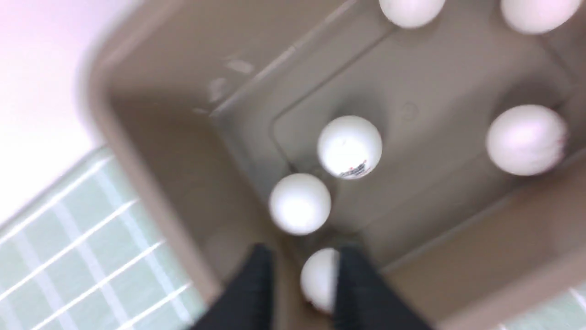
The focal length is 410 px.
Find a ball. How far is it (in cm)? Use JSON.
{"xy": [350, 141], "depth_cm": 24.0}
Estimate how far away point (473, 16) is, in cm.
24.7
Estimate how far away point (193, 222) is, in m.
0.21
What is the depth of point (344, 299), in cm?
10.1
